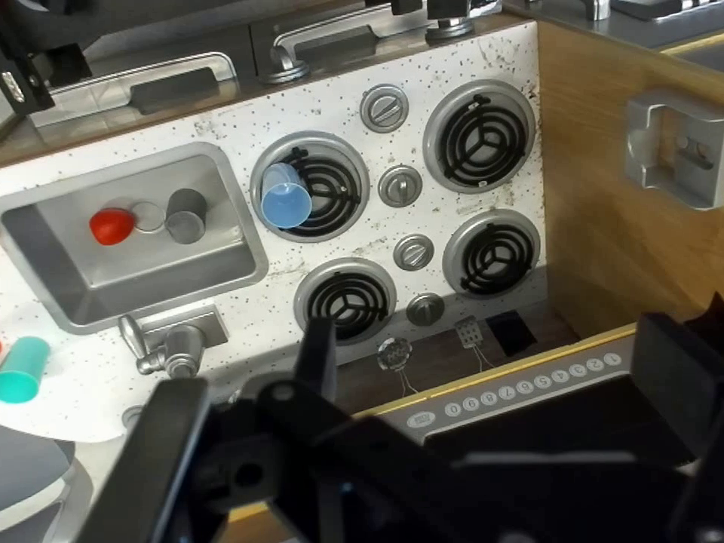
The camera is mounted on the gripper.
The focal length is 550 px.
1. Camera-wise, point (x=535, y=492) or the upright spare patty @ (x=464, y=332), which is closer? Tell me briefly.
No upright spare patty in view, so I can't say.
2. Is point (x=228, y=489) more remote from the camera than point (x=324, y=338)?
No.
